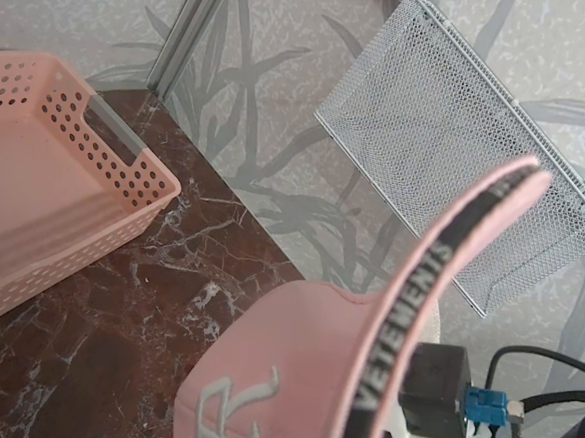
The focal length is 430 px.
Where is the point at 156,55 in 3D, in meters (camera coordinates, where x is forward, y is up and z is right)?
(0.773, 0.258, -0.229)

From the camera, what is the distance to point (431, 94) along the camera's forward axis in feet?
1.94

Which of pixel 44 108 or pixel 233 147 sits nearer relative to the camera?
pixel 44 108

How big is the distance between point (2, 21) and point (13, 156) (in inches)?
6.23

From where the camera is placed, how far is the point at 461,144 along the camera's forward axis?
59.2cm

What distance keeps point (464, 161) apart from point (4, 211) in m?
0.56

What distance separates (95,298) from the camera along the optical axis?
0.46m

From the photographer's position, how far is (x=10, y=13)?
1.766 feet

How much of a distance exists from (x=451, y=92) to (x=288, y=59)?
265 millimetres

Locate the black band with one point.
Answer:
[399, 328]

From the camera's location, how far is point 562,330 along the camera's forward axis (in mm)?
607

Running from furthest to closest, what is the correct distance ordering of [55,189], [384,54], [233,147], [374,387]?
[233,147]
[384,54]
[55,189]
[374,387]

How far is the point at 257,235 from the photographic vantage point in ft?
2.28

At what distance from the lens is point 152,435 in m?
0.40

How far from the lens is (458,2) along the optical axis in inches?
22.90

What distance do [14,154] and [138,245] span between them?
0.517ft

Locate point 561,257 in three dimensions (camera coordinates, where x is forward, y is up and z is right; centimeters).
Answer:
(54.8, -4.9, 36.1)

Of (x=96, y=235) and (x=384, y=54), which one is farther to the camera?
(x=384, y=54)
